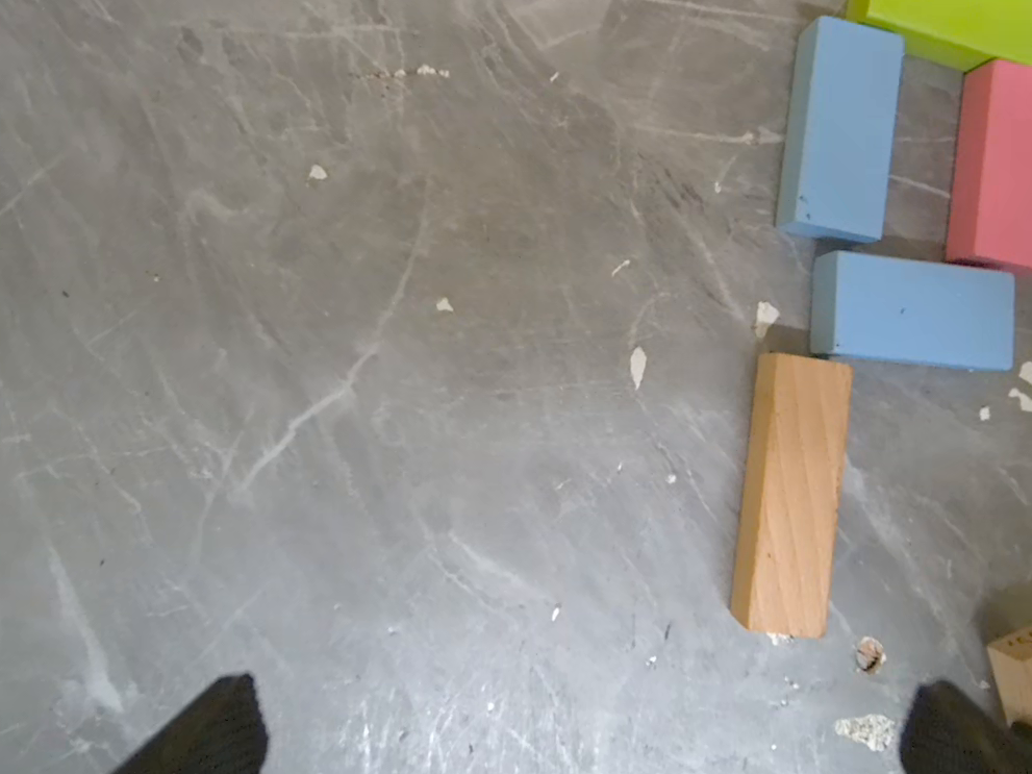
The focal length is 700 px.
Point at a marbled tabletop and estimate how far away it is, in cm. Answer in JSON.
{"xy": [109, 263], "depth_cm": 19.0}
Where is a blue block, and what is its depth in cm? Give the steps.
Pixel: (911, 309)
Opposite edges: (812, 301), (1015, 320)
Size in pixels = sqrt((1015 - 812)**2 + (320 - 301)**2) = 204 px
Physical size ~ 6.3 cm
Depth = focal length * physical size / size in pixels = 700 * 6.3 / 204 = 21.6 cm
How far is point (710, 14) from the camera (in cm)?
22.2
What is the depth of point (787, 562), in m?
0.203
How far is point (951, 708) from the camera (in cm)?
8.1
